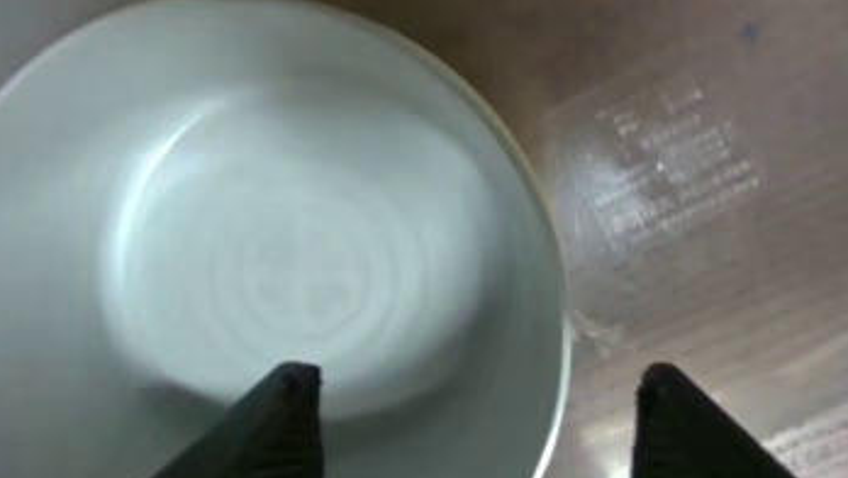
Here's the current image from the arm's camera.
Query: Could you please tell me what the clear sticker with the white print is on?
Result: The clear sticker is on the brown wood-look surface.
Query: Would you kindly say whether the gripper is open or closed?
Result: It is open.
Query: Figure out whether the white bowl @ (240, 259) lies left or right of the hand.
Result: left
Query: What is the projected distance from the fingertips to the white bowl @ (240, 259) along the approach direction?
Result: 8.2 cm
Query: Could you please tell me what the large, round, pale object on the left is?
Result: A pale, whitish bowl
